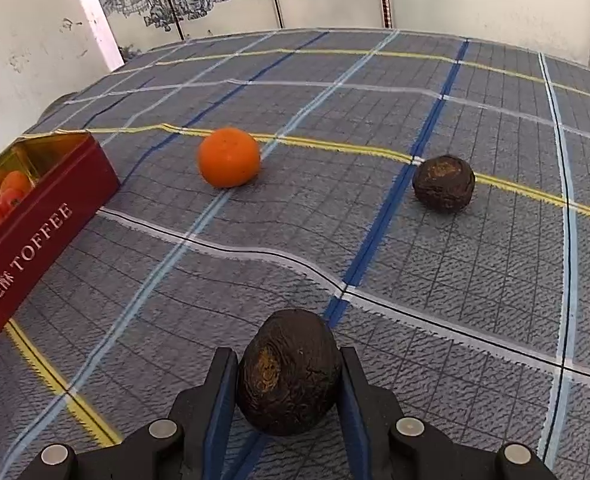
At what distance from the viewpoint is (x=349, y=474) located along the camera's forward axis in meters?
0.107

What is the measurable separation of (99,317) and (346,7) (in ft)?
3.129

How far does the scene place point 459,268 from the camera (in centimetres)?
15.9

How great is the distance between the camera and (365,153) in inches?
9.29

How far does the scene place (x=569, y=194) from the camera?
0.179 m

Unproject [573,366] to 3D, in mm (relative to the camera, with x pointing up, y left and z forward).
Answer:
(-49, -116, 113)

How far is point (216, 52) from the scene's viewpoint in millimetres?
518

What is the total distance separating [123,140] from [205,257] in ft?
0.724

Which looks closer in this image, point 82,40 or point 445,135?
point 445,135

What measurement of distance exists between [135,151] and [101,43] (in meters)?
1.755

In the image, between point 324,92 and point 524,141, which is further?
point 324,92

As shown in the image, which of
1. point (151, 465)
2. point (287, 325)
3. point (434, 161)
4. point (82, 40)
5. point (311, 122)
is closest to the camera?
point (151, 465)

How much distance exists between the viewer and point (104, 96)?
49.7cm

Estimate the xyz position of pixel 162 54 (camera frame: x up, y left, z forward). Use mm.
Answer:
(368, 254, 622)

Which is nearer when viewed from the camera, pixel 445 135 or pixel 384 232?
pixel 384 232

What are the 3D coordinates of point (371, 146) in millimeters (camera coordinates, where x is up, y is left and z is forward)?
(64, -52, 241)

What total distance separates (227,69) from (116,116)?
153 millimetres

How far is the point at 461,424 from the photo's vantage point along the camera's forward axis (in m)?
0.110

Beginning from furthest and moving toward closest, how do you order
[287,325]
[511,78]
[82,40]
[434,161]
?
[82,40] > [511,78] > [434,161] > [287,325]

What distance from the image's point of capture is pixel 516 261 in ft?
0.508

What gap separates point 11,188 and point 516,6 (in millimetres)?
901

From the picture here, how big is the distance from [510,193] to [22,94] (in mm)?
1892

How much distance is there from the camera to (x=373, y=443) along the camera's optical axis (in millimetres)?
68
